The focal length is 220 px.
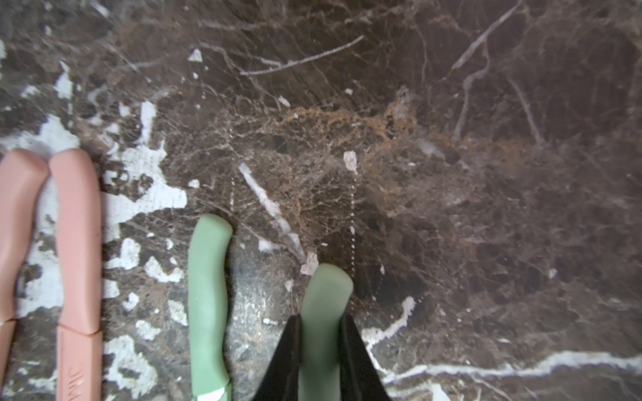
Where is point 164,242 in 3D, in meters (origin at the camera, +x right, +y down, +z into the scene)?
(-0.084, 0.021, 0.122)

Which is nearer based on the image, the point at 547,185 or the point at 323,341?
the point at 323,341

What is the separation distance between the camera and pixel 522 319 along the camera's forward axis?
0.403 feet

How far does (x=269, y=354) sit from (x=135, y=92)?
0.492 feet

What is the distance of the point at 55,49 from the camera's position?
0.119m

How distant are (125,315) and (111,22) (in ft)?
0.482

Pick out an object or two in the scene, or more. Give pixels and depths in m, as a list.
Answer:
- green knife [325, 301]: 0.085 m
- pink knife handles [76, 243]: 0.112 m

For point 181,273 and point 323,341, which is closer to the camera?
point 323,341

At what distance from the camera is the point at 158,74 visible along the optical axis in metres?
0.119

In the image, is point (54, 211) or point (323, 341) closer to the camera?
point (323, 341)

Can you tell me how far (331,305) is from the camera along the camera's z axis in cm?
8.6

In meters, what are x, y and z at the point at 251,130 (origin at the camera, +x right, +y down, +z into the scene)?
(-0.035, -0.035, 0.119)

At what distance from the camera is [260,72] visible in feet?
0.388

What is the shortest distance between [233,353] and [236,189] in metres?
0.084

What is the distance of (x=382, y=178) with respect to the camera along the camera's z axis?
120 millimetres

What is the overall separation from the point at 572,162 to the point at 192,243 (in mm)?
203

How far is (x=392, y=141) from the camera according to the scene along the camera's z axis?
11.9 cm

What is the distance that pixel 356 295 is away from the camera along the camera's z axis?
0.122 m
